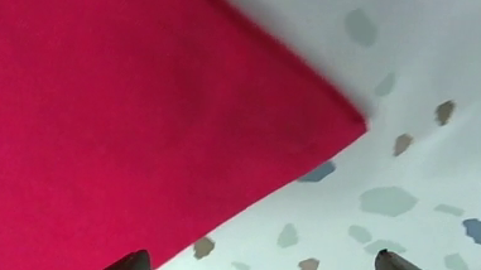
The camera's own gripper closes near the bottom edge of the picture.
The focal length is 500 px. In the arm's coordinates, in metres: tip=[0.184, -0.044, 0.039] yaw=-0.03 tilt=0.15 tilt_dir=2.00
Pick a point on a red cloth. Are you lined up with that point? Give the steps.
Red cloth: pixel (67, 109)
Going straight down, the gripper lands at: (269, 187)
Error right in the image: about -0.064 m
Error up in the image: about 0.030 m
Image right, in the arm's axes = (cos(yaw), sin(yaw)) = (cos(-0.03), sin(-0.03)) = (1.000, -0.030)
Image up, in the arm's axes = (-sin(yaw), cos(yaw)) = (0.030, 1.000)
Move = error right * image right + error up * image up = -0.064 * (1.000, -0.030) + 0.030 * (0.030, 1.000) = (-0.063, 0.032) m
Target = tip + move = (0.184, -0.044) + (-0.063, 0.032) = (0.121, -0.012) m
Length of the move = sqrt((-0.063)^2 + 0.032^2) = 0.071 m
Lined up (within 0.02 m)? 0.071 >= 0.02, so no
